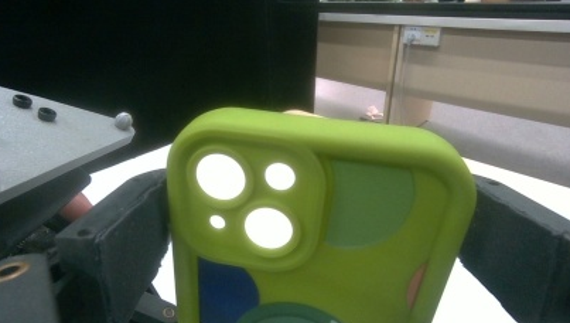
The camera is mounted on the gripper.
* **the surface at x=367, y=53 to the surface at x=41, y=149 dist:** 1.77 m
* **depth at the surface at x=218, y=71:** 1.31 m
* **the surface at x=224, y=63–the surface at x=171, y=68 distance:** 0.25 m
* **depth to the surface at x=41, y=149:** 0.08 m
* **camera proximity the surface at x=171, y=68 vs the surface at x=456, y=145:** the surface at x=171, y=68
